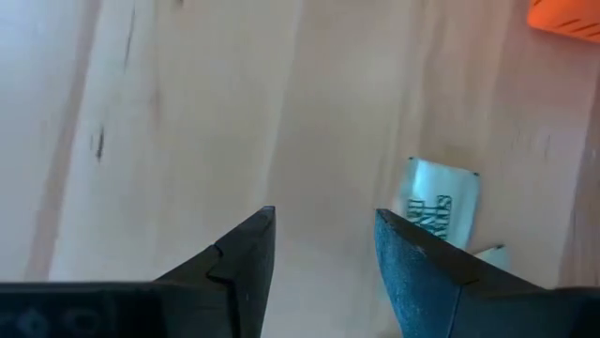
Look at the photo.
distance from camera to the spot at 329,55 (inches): 5.3
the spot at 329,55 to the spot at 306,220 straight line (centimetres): 7.4
